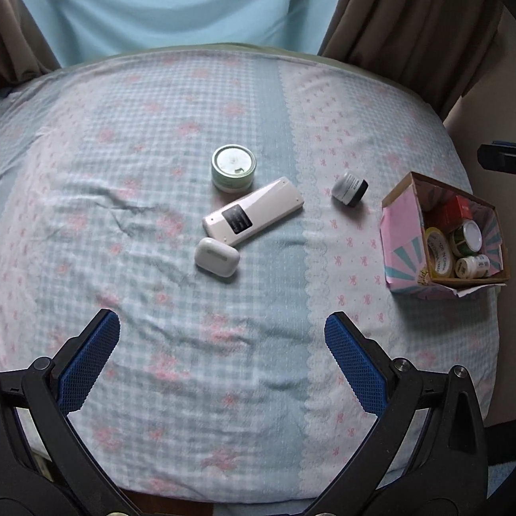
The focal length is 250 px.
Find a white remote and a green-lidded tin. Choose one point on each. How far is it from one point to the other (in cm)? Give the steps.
White remote: pixel (243, 217), depth ~ 34.9 cm
Green-lidded tin: pixel (233, 162), depth ~ 35.9 cm
Gap in the image plane ~ 8.8 cm
Depth gap = 35.9 - 34.9 = 1.0 cm
Distance = sqrt(gap in the image plane**2 + depth gap**2) = sqrt(8.8**2 + 1.0**2) = 8.9 cm
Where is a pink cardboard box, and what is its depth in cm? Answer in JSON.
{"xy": [416, 194], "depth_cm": 27.6}
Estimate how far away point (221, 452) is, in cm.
24.2
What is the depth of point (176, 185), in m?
0.383
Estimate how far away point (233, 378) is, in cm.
28.4
